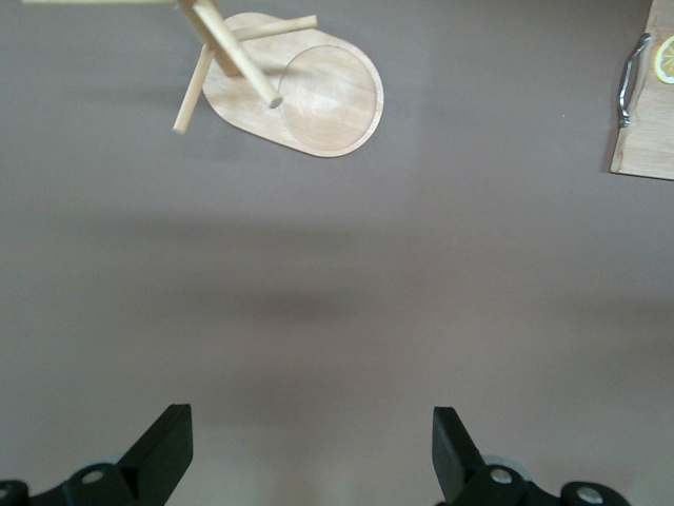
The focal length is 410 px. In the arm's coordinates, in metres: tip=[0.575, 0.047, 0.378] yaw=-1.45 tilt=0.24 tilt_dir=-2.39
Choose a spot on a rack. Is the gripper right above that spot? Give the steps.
Rack: at (328, 105)
Spot straight below the gripper: (289, 225)
Gap right in the image ≈ 0.054 m
Gap up in the image ≈ 0.144 m
Image right, in the arm's axes = (cos(yaw), sin(yaw)) = (cos(-1.45), sin(-1.45)) = (0.121, -0.993)
Image up, in the arm's axes = (-sin(yaw), cos(yaw)) = (0.993, 0.121)
Move = gap right × image right + gap up × image up = 0.054 × (0.121, -0.993) + 0.144 × (0.993, 0.121) = (0.150, -0.036) m
Target = tip + move = (0.575, 0.047) + (0.150, -0.036) = (0.725, 0.011) m
Length of the move = √(0.150² + (-0.036)²) = 0.154 m
Lined up (within 0.02 m)? 0.154 ≥ 0.02, so no
